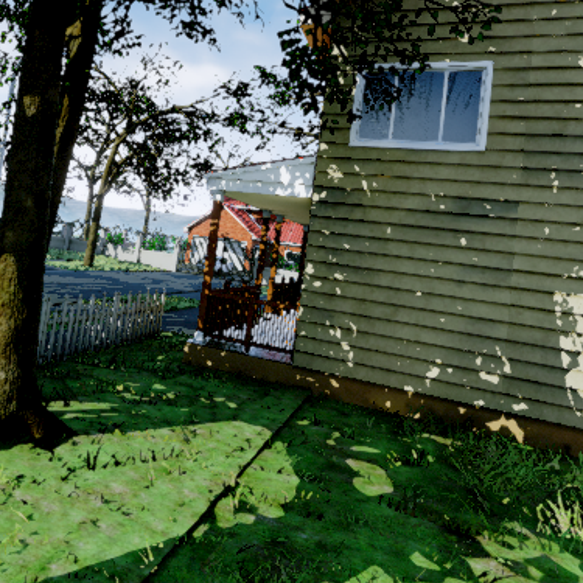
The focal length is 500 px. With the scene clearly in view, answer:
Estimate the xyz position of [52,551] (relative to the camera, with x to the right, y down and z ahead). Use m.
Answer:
(-1.63, 1.71, 3.46)

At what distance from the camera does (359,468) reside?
5948mm

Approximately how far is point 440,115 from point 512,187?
1.50 m

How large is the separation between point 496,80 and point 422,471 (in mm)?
5624

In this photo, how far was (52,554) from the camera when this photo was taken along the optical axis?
343 centimetres

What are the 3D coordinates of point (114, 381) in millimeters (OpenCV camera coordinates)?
(-2603, 1276, 7232)

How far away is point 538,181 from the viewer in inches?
301

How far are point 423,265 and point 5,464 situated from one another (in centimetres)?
615

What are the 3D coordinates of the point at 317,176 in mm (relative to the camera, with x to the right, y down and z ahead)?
(419, -1978, 8350)

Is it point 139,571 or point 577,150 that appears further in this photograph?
point 577,150

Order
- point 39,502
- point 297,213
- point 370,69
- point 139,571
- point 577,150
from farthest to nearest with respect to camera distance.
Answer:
point 297,213
point 577,150
point 370,69
point 39,502
point 139,571

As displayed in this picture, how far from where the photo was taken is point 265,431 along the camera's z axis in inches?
252

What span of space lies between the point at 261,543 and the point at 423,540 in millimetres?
1427

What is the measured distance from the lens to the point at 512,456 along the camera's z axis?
7.06 meters

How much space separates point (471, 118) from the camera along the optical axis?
7.82 m

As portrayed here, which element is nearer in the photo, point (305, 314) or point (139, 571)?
point (139, 571)

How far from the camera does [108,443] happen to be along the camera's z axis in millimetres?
5239

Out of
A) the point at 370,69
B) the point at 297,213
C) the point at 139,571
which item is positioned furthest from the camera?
the point at 297,213

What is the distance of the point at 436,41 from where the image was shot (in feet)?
25.6

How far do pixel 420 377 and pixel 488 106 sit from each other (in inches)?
166

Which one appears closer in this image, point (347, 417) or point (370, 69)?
point (370, 69)

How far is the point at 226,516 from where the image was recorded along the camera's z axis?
14.5ft

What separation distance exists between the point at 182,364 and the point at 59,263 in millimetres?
21247
